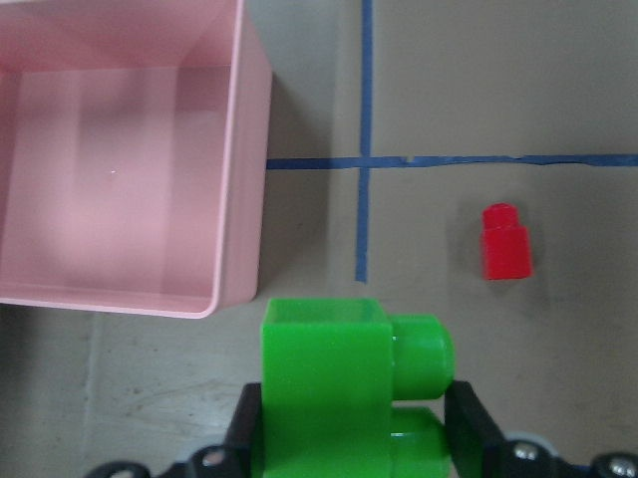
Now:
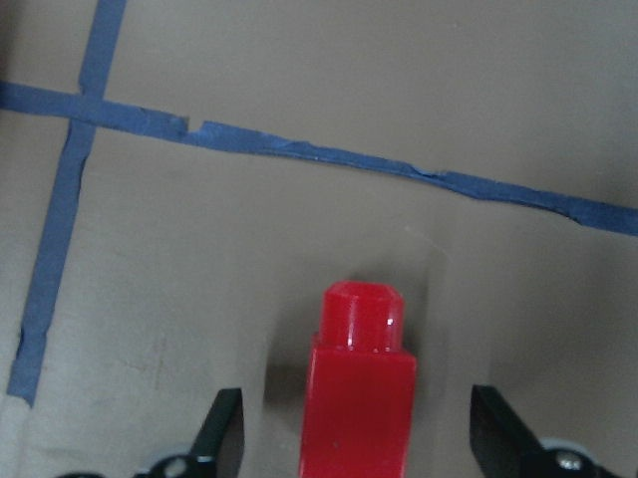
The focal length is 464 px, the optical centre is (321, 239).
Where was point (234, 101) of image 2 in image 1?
[425, 145]
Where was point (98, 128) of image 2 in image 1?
[370, 169]
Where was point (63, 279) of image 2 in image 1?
[369, 231]
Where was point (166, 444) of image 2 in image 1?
[424, 291]
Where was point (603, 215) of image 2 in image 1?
[604, 159]
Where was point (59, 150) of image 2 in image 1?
[357, 180]
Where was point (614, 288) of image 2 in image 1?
[617, 190]
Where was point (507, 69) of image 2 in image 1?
[544, 105]
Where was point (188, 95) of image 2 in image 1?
[405, 147]
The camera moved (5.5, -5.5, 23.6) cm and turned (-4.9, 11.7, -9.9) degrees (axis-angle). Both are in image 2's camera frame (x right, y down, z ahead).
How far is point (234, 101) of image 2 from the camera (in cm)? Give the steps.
Match in image 1: (425, 145)
Lens distortion: small
With the camera's turn undone = (425, 145) rotated by (4.9, -11.7, 9.9) degrees = (348, 117)
Parallax in x = 348 − 234 = 114 px
Pixels from centre = 348 − 321 = 27 px
Depth = (focal length × move right − pixels from centre × move ahead) ÷ parallax = (464 × 5.5 − 27 × 23.6) ÷ 114 = (2552 − 637.2) ÷ 114 = 1914.8 ÷ 114 = 16.8 cm
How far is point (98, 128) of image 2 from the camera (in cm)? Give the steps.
Match in image 1: (370, 169)
Lens distortion: small
With the camera's turn undone = (370, 169) rotated by (4.9, -11.7, 9.9) degrees = (290, 130)
Parallax in x = 290 − 98 = 192 px
Pixels from centre = 290 − 321 = -31 px
Depth = (focal length × move right − pixels from centre × move ahead) ÷ parallax = (464 × 5.5 − (-31) × 23.6) ÷ 192 = (2552 − (-731.6)) ÷ 192 = 3283.6 ÷ 192 = 17.1 cm
